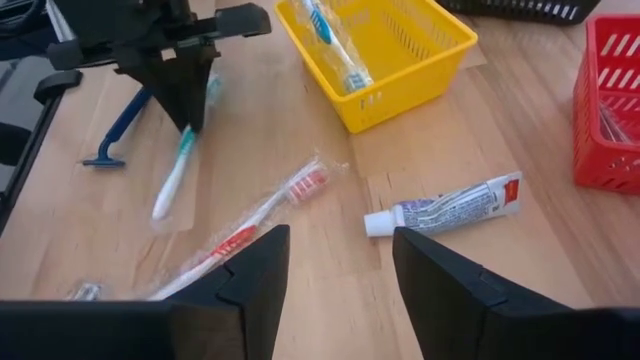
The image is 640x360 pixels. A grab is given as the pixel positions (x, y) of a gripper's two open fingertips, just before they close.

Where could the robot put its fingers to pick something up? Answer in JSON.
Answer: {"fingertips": [[432, 188], [449, 248]]}

